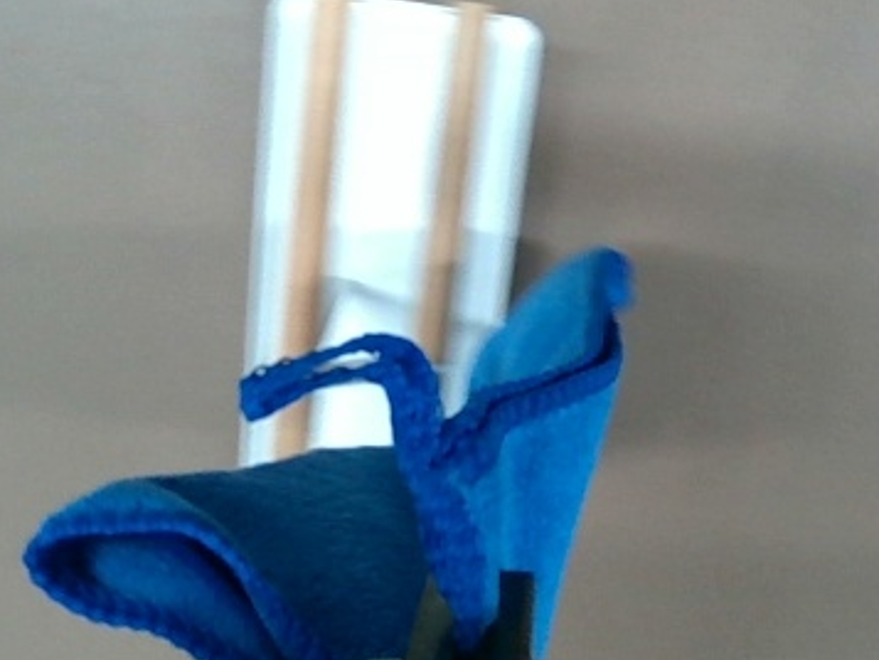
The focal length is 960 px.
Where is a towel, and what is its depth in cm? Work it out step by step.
Pixel: (279, 570)
Opposite edges: (95, 619), (599, 441)
Apparent size = sqrt((599 - 95)**2 + (619 - 441)**2) = 535 px
Real size ~ 9.8 cm
Distance from the camera = focal length * real size / apparent size = 960 * 9.8 / 535 = 17.6 cm
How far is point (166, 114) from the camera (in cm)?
39.4
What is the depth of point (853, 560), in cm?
47.7
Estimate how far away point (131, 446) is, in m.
0.426
